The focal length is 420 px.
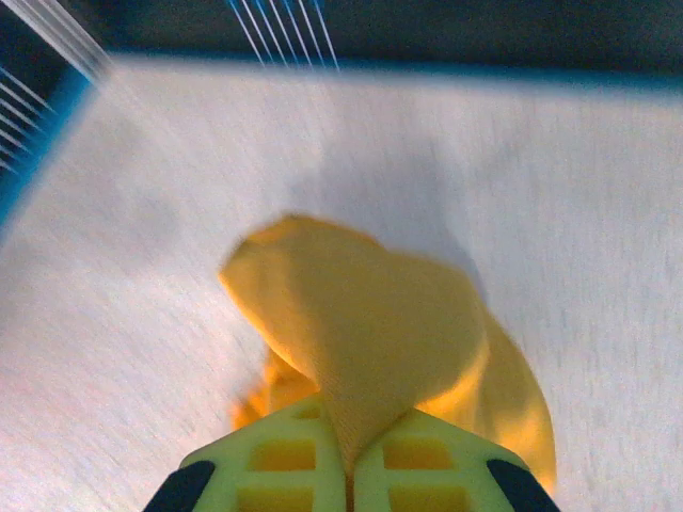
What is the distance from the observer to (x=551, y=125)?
0.39 meters

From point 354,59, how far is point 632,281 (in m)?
0.37

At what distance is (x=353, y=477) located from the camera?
0.197ft

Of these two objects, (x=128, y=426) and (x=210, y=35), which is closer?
(x=128, y=426)

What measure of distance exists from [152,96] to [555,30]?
498 millimetres

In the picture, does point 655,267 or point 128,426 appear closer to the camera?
point 655,267

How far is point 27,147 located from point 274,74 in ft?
1.32

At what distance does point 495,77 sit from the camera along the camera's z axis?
0.43 meters

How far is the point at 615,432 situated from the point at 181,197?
0.47 meters

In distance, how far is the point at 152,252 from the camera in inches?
18.42

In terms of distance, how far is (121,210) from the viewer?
0.51 metres

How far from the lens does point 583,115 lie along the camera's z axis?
15.19 inches

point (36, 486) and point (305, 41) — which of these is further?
point (305, 41)

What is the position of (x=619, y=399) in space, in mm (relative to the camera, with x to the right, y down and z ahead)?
(198, 100, 296)

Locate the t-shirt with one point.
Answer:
(363, 331)

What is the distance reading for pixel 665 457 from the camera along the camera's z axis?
0.910 ft

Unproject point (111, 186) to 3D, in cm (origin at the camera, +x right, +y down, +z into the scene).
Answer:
(-29.5, -9.4, 52.8)

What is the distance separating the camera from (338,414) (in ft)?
0.25
